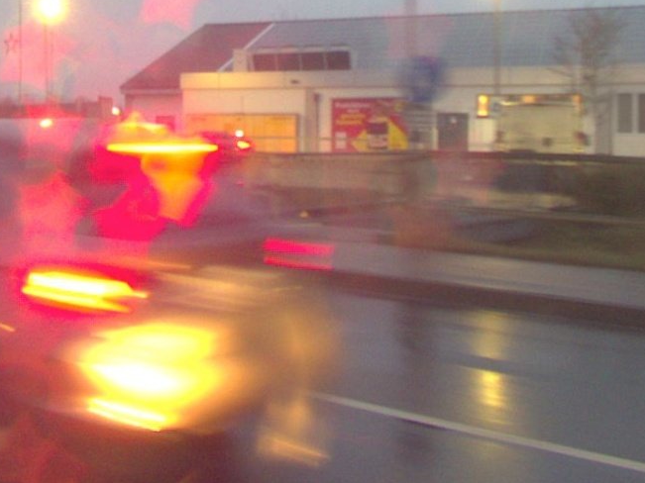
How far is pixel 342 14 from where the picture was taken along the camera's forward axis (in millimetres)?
12276

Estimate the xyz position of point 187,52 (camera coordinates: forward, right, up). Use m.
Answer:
(61.11, -8.37, 11.47)

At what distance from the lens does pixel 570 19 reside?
101 ft

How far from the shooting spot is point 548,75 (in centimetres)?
4335

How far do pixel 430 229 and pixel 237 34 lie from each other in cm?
5438

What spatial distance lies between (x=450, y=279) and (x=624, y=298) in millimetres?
2072

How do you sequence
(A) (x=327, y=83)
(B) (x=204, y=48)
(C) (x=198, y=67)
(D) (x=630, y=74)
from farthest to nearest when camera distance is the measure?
(B) (x=204, y=48)
(C) (x=198, y=67)
(A) (x=327, y=83)
(D) (x=630, y=74)

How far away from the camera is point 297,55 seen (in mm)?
47634

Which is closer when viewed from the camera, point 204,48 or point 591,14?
point 591,14

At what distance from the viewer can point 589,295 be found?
11048mm

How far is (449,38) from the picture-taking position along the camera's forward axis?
12.1 meters

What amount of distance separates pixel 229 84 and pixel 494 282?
119ft

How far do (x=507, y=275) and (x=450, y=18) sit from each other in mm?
3040

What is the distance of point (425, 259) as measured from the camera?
40.5 ft

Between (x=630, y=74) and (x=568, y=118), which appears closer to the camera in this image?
(x=568, y=118)

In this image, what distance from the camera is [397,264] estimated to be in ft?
40.7

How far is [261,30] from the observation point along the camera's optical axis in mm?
64845

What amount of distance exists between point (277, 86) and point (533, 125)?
844 inches

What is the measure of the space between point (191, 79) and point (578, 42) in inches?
1115

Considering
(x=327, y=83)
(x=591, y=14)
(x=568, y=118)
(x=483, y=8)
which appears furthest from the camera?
(x=327, y=83)

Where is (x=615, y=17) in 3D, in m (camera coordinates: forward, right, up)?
(31.22, 8.53, 6.58)

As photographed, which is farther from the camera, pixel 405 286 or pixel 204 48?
pixel 204 48

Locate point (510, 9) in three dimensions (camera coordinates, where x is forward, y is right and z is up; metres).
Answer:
(11.88, 2.13, 2.63)
